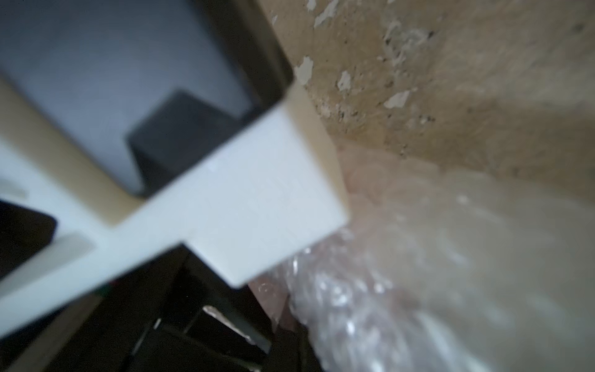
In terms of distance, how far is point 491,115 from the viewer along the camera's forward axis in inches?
2.43

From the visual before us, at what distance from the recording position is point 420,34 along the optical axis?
2.93 inches

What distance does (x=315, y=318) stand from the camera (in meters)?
0.074

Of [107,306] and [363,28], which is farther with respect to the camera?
[363,28]

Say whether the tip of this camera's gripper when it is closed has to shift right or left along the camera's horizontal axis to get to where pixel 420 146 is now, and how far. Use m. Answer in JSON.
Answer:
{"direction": "right", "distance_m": 0.044}

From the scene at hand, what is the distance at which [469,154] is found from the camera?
0.065 metres

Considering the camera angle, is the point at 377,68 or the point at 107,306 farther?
the point at 377,68

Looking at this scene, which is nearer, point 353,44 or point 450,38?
point 450,38

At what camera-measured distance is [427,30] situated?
73 mm

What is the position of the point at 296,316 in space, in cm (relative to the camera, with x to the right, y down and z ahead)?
(0.0, 4.5, 7.7)

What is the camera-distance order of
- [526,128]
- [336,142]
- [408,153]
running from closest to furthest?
[526,128], [408,153], [336,142]

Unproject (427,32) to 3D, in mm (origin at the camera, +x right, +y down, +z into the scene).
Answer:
(46, -50, 73)

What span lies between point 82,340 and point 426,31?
135mm

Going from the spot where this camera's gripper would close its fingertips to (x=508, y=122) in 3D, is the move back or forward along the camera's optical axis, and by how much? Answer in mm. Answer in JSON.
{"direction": "back", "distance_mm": 36}

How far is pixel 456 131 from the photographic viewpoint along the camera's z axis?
68 mm

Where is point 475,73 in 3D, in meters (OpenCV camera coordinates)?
(0.056, -0.032, 0.064)

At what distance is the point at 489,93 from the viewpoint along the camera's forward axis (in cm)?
6.2

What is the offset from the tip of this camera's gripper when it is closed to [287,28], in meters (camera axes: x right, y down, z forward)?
(-0.005, -0.135, 0.026)

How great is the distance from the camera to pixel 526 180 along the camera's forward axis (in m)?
0.057

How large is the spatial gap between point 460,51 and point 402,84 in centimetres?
1.8

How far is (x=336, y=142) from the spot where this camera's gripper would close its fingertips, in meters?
0.072

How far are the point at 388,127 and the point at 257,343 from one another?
10.6 cm

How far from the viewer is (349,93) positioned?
9.4 cm

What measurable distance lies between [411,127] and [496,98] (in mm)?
23

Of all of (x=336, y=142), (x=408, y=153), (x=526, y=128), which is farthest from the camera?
(x=336, y=142)

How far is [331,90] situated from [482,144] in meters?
0.062
